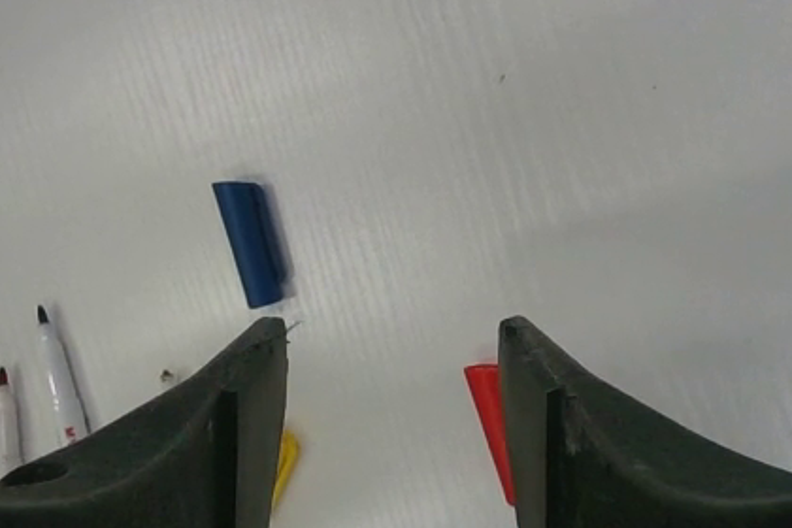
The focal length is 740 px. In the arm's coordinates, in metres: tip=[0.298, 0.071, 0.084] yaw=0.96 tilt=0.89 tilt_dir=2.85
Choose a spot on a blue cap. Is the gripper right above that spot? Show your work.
Blue cap: pixel (244, 206)
Where the gripper would land: (483, 294)
Error right in the picture ≈ -0.074 m
Error up in the picture ≈ 0.025 m
Picture right, in the arm's axes = (cos(yaw), sin(yaw)) = (cos(0.96), sin(0.96)) = (0.574, 0.819)
Picture up, in the arm's axes = (-sin(yaw), cos(yaw)) = (-0.819, 0.574)
Move = error right × picture right + error up × picture up = -0.074 × (0.574, 0.819) + 0.025 × (-0.819, 0.574) = (-0.063, -0.046) m
Target = tip + move = (0.298, 0.071) + (-0.063, -0.046) = (0.235, 0.025) m
Length of the move = √((-0.063)² + (-0.046)²) = 0.078 m
Lined up (within 0.02 m)? 0.078 ≥ 0.02, so no
